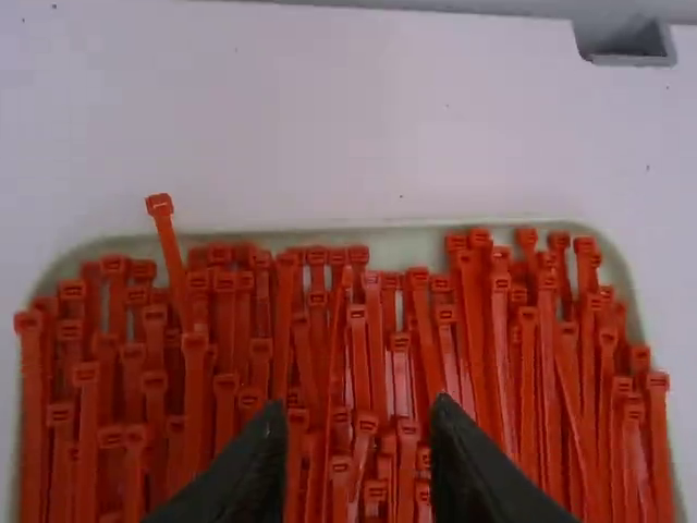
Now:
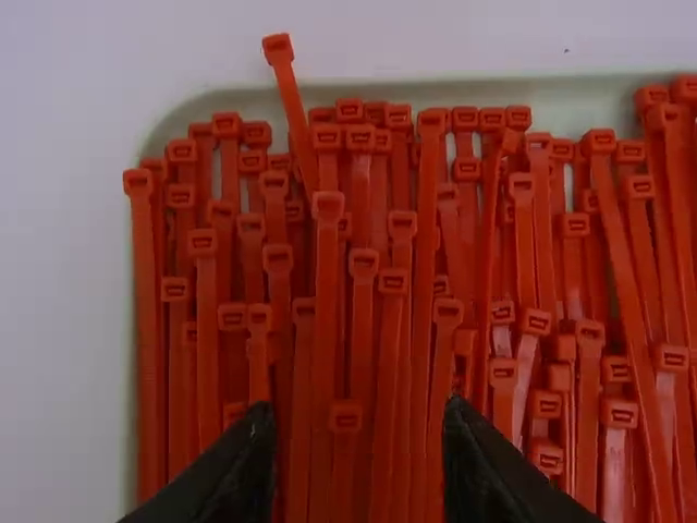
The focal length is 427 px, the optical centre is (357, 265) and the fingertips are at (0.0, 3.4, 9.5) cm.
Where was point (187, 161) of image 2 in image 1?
[78, 299]
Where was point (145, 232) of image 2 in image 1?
[33, 367]
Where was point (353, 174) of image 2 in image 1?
[219, 311]
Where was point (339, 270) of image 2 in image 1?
[205, 392]
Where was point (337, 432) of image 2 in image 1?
out of view
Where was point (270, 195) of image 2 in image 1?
[150, 327]
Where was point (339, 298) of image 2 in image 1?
[205, 415]
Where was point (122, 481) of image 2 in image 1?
out of view
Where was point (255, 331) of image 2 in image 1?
[131, 449]
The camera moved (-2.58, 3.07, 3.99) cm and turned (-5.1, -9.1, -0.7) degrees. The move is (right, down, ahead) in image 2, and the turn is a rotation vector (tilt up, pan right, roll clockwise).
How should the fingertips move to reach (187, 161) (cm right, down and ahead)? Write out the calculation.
Match in image 1: (78, 299)
Lens distortion: small
With the camera's turn undone = (78, 299) rotated by (5.1, 9.1, 0.7) degrees = (167, 257)
Shift in y = 257 - 161 = 96 px
Pixels from centre = 257 - 265 = -8 px
Depth = (focal length * move down - pixels from centre * move ahead) / shift = (427 * 3.07 - (-8) * 3.99) / 96 = (1310.89 - (-31.92)) / 96 = 1342.81 / 96 = 14.0 cm
Right of the camera = (x - centre x) * depth / focal length = (187 - 357) * 14.0 / 427 = -5.6 cm
Down from the camera = (y - centre y) * depth / focal length = (161 - 265) * 14.0 / 427 = -3.4 cm
Offset = (right, down, depth) - fingertips = (-5.6, -3.4, 14.0) - (0.0, 3.4, 9.5) = (-5.6, -6.8, 4.5) cm
If I closed now, would that point be between the fingertips? no
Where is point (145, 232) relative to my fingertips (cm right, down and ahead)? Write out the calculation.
Match in image 1: (33, 367)
Lens distortion: small
With the camera's turn undone = (33, 367) rotated by (5.1, 9.1, 0.7) degrees = (132, 317)
Shift in y = 317 - 232 = 85 px
Pixels from centre = 317 - 265 = 52 px
Depth = (focal length * move down - pixels from centre * move ahead) / shift = (427 * 3.07 - 52 * 3.99) / 85 = (1310.89 - 207.48) / 85 = 1103.41 / 85 = 13.0 cm
Right of the camera = (x - centre x) * depth / focal length = (145 - 357) * 13.0 / 427 = -6.5 cm
Down from the camera = (y - centre y) * depth / focal length = (232 - 265) * 13.0 / 427 = -1.0 cm
Offset = (right, down, depth) - fingertips = (-6.5, -1.0, 13.0) - (0.0, 3.4, 9.5) = (-6.5, -4.4, 3.5) cm
If I closed now, would that point be between the fingertips? no
